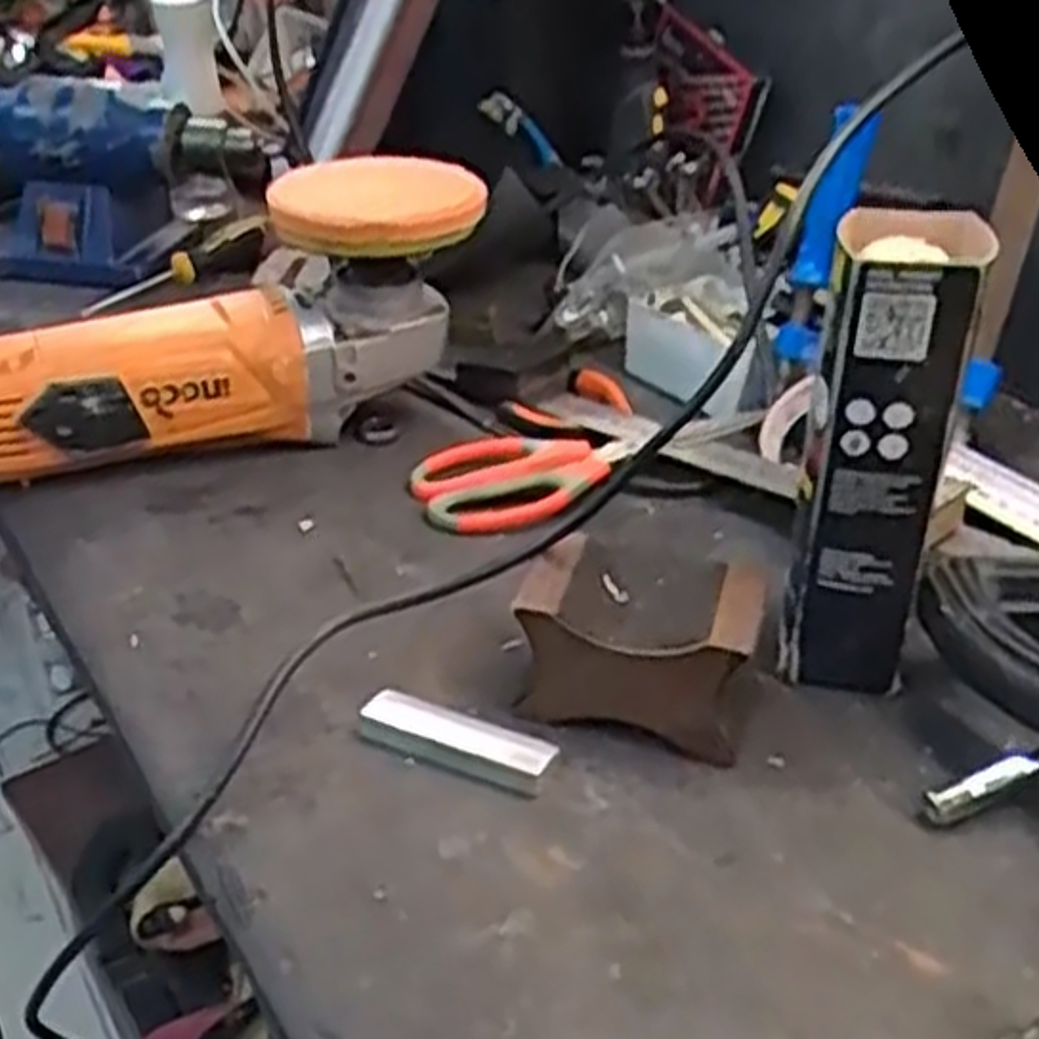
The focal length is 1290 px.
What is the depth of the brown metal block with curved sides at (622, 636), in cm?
54.0
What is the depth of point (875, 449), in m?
0.514
